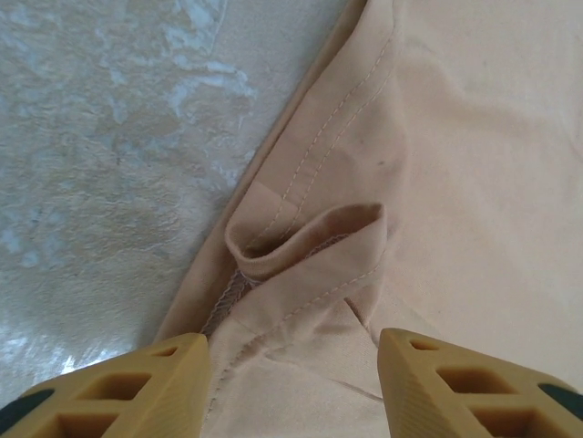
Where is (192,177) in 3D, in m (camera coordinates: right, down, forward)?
(-0.028, -0.012, 0.105)

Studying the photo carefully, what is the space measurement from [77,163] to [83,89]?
0.062 ft

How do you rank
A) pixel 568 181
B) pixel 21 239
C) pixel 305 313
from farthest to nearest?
1. pixel 568 181
2. pixel 305 313
3. pixel 21 239

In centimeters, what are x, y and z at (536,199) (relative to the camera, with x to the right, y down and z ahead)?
(12.3, -0.9, 17.4)

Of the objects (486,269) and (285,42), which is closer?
(285,42)

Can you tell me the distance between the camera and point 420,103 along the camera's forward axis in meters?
0.13

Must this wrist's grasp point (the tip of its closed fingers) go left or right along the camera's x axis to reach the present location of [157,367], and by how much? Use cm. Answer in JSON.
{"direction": "left", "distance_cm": 2.8}

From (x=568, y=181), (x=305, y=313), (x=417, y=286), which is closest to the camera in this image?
(x=305, y=313)

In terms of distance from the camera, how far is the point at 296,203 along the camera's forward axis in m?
0.12

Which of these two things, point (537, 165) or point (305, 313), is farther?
point (537, 165)

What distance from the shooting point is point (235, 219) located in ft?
0.36

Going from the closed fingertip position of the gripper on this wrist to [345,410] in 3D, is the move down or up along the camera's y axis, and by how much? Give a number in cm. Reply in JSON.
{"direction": "down", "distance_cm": 4.5}

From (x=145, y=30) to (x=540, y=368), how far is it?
0.25m

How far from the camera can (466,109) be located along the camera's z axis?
5.69 inches

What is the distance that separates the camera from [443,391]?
62 millimetres

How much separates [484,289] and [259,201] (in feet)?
0.41

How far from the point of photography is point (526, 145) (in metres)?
0.16

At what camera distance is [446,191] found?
147 millimetres

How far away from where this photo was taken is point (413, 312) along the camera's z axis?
0.15m

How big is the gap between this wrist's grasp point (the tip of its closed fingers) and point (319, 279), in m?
0.03

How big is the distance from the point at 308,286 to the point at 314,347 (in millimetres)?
30

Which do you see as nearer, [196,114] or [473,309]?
[196,114]

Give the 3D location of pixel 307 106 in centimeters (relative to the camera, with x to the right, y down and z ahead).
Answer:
(0.6, -3.6, 11.5)

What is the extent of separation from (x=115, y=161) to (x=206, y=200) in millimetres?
27

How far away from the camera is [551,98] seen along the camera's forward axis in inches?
6.50

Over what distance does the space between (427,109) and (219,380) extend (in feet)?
0.41

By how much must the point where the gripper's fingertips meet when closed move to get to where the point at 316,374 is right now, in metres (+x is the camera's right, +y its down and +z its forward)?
(0.010, 0.025, 0.040)
